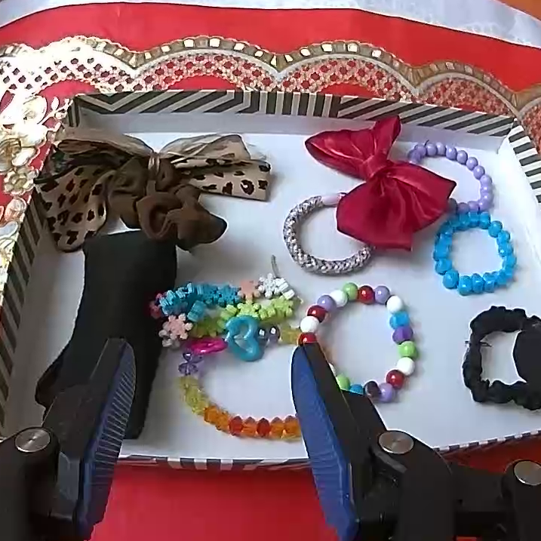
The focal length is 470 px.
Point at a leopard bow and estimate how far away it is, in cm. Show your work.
Position in the image: (96, 174)
Edge pixels: (38, 190), (267, 190)
Apparent size = 267 - 38 = 229 px
Actual size ≈ 13.5 cm
Depth = focal length × actual size / apparent size = 470 × 13.5 / 229 = 27.7 cm
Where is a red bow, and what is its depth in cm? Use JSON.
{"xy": [403, 198], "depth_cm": 25.7}
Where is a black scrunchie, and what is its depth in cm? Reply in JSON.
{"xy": [495, 321], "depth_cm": 22.1}
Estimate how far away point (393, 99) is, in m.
0.291
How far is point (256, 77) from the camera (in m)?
0.323
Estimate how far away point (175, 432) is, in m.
0.205
